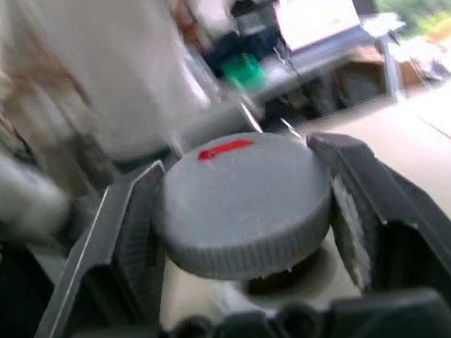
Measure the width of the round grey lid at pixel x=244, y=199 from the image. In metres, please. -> About 0.041 metres.
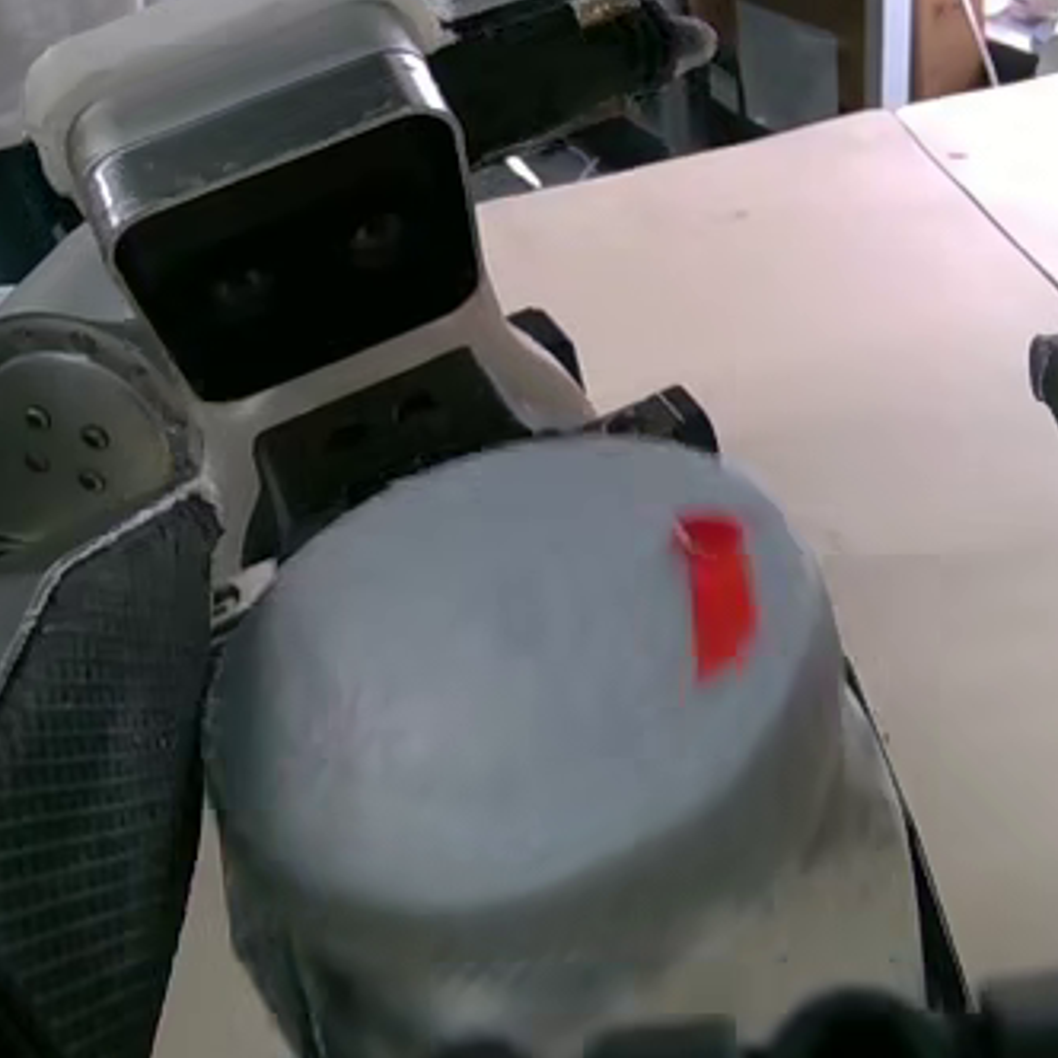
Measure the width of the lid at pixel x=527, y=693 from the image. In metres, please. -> About 0.046 metres.
